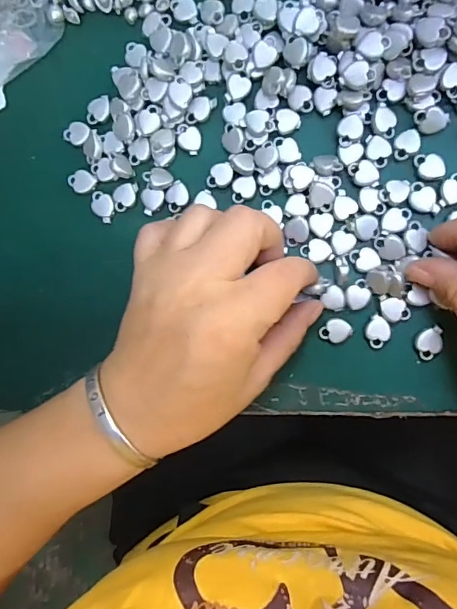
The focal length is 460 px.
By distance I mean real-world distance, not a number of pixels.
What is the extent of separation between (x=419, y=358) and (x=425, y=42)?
0.161 m

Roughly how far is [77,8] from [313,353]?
9.39 inches

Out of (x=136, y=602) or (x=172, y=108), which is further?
(x=172, y=108)

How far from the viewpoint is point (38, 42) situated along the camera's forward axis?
26.7 cm

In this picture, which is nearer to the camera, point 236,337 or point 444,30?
point 236,337

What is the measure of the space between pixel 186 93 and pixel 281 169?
0.065 meters

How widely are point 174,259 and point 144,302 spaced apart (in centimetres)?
2.4

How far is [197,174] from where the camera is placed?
10.13 inches

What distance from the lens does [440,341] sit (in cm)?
23.8

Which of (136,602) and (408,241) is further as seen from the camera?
(408,241)

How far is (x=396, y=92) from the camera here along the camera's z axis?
23.8cm

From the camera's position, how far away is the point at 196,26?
25.2 centimetres

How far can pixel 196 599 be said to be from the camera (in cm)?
19.2

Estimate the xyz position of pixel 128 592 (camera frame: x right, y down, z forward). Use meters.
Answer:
(-0.043, 0.124, 0.196)

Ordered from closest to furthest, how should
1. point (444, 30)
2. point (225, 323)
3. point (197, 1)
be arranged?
point (225, 323) → point (444, 30) → point (197, 1)

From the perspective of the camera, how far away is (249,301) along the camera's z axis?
194 mm

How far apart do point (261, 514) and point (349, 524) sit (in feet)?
0.171

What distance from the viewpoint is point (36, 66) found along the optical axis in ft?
0.885

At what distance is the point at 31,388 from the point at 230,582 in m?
0.162

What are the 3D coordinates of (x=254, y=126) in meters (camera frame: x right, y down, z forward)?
(0.014, -0.095, 0.243)

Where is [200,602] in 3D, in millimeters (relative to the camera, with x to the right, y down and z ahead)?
(-12, 125, 190)

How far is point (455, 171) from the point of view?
23.7 centimetres

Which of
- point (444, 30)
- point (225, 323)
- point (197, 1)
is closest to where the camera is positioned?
point (225, 323)
